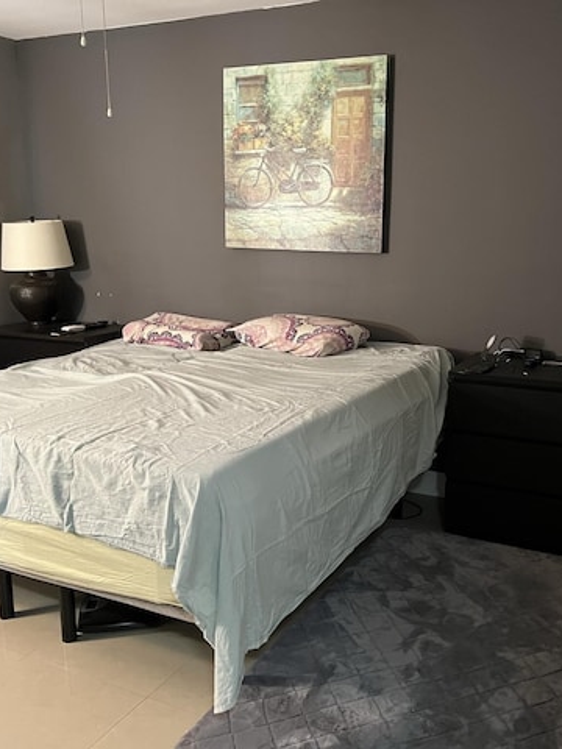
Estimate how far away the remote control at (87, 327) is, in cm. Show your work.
Opposite edges: (59, 329), (108, 324)
Real size parallel to the image plane ≈ 28.1 cm
Size in pixels = √((108 - 59)² + (329 - 324)²) = 49 px
Focal length ≈ 720 px
Depth = focal length × real size / size in pixels = 720 × 28.1 / 49 = 412.9 cm
